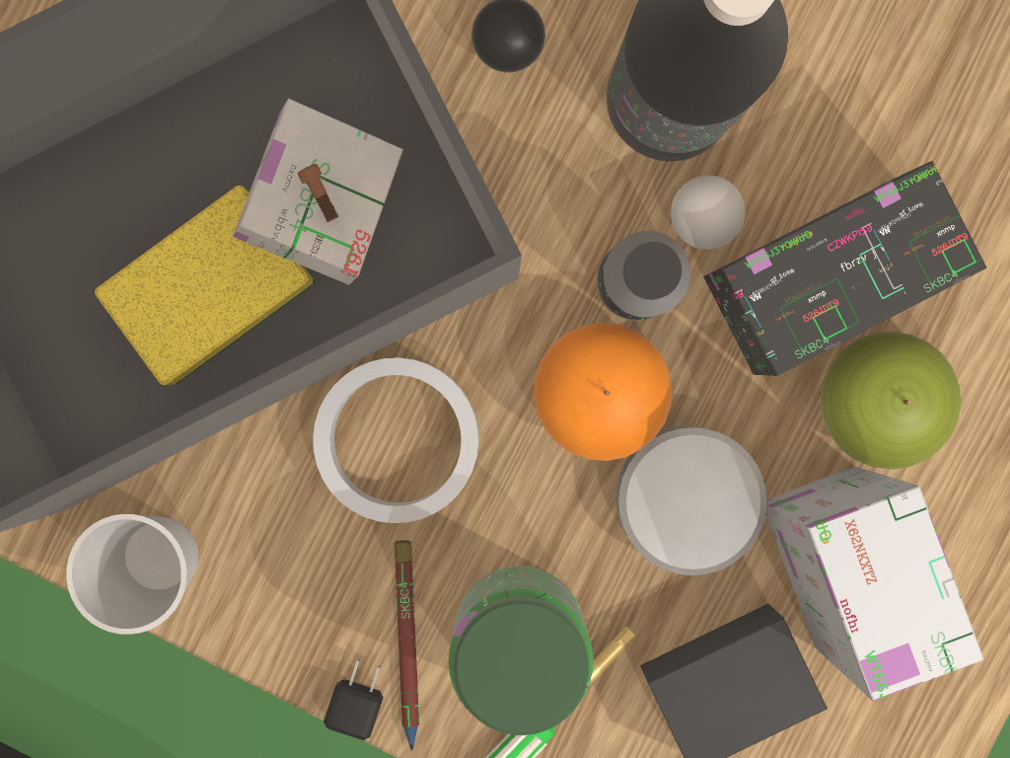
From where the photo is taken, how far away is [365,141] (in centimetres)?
95.2

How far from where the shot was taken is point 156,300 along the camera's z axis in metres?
0.947

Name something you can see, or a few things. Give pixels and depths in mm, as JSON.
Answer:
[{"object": "block", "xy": [734, 686], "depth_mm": 931}, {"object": "cup", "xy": [131, 571], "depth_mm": 982}]

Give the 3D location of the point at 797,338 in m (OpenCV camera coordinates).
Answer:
(0.158, -0.022, 0.898)

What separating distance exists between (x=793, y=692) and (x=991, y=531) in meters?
0.162

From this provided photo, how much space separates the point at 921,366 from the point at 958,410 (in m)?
0.037

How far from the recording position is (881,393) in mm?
915

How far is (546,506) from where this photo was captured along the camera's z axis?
986 millimetres

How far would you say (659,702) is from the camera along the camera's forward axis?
3.056 ft

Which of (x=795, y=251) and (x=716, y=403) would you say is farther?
(x=716, y=403)

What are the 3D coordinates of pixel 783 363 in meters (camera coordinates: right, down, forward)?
(0.151, -0.008, 0.898)

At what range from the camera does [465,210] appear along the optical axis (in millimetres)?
981

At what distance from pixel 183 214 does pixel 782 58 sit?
377mm

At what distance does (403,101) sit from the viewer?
98.0cm

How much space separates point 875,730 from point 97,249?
1.779 ft

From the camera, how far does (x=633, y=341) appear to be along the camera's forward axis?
0.926 metres

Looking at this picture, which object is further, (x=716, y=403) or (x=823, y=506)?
(x=716, y=403)
